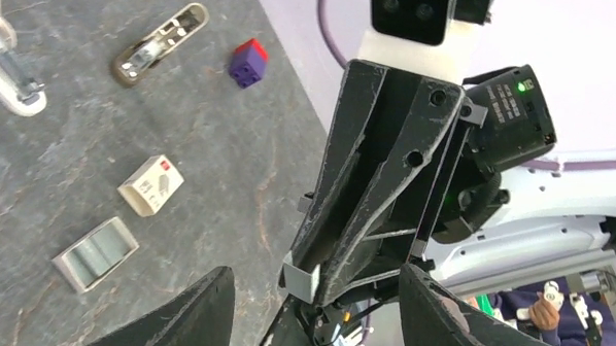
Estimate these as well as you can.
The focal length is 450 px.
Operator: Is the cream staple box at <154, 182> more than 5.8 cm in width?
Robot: no
